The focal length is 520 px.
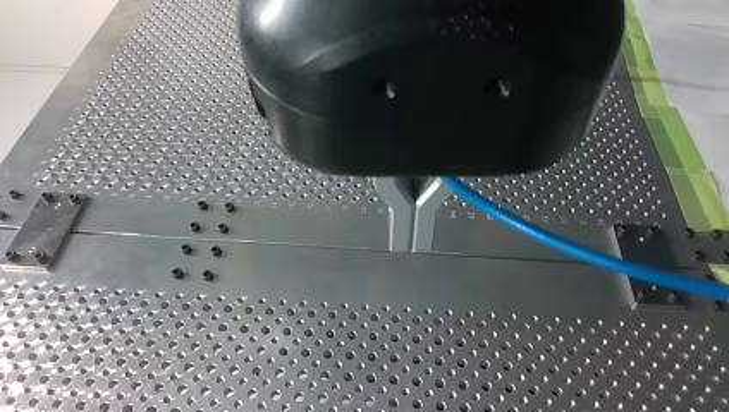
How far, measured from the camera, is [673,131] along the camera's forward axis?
66.8 centimetres

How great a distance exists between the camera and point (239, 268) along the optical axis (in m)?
0.526

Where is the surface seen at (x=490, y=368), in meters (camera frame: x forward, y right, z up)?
(0.463, 0.106, -0.129)

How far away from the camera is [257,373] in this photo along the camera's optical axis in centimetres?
46.2

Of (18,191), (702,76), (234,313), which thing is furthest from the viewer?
(702,76)

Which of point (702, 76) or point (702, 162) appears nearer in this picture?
point (702, 162)

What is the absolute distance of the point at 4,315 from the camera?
48.9 cm

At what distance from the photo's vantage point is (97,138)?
64.6 centimetres

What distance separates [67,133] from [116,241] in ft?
0.663

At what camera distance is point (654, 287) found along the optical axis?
0.512 metres

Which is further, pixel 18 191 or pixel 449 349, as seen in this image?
pixel 18 191

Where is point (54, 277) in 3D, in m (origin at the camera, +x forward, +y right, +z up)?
(0.516, -0.311, -0.054)

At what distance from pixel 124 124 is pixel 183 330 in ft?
1.052

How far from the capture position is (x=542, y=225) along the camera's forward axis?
567 millimetres

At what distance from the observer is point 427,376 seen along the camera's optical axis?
45.7 centimetres

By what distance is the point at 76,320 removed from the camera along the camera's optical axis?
1.596 feet

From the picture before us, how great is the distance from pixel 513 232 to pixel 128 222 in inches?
16.24

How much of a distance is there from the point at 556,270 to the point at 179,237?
0.390 metres

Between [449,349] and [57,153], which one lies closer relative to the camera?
[449,349]

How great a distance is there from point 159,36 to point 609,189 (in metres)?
0.669

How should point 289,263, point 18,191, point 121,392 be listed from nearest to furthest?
point 121,392, point 289,263, point 18,191

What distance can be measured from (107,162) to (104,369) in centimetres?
27.0

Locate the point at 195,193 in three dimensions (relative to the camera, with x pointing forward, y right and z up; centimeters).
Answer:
(59.1, -19.8, 3.3)
